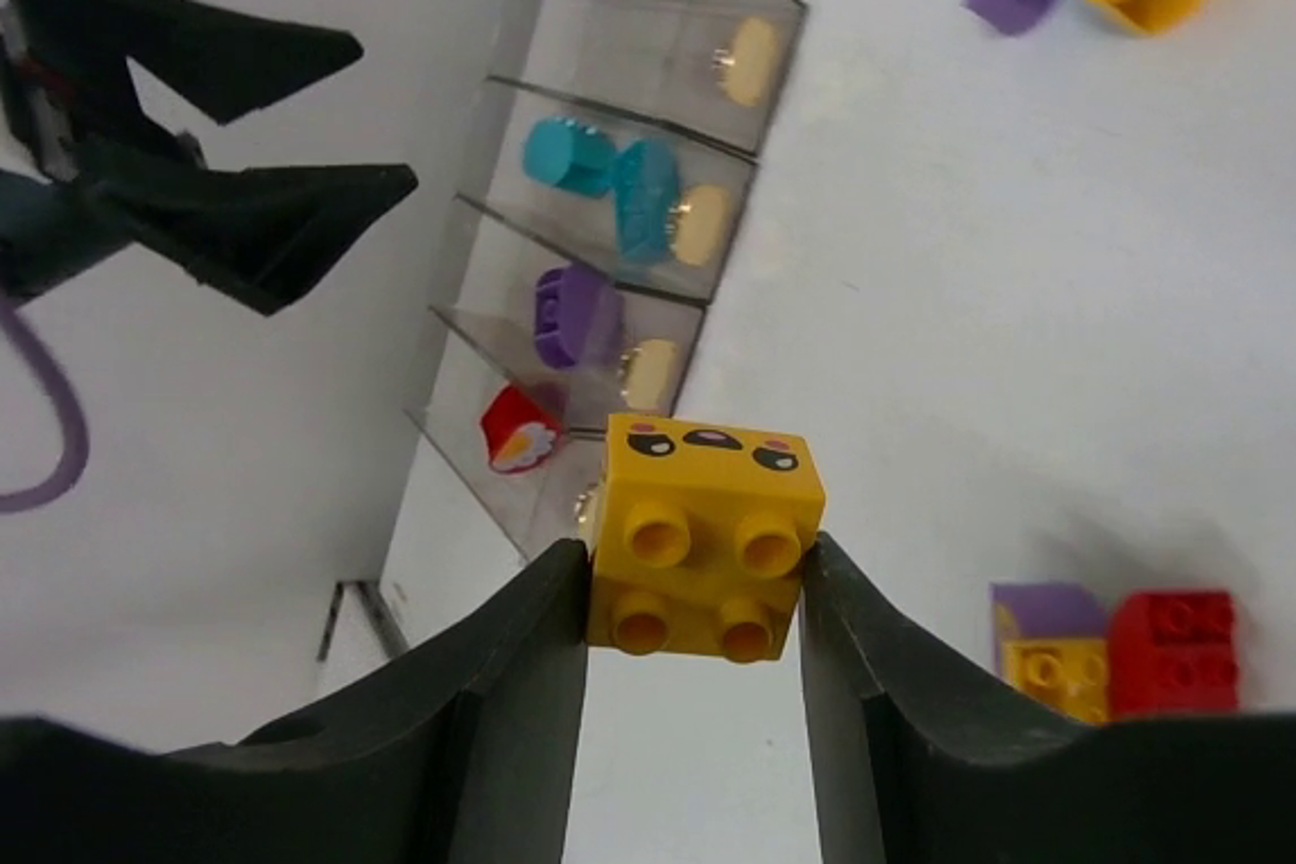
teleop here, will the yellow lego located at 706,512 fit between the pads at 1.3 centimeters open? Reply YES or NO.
NO
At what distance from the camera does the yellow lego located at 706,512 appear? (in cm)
Looks like 12.8 centimeters.
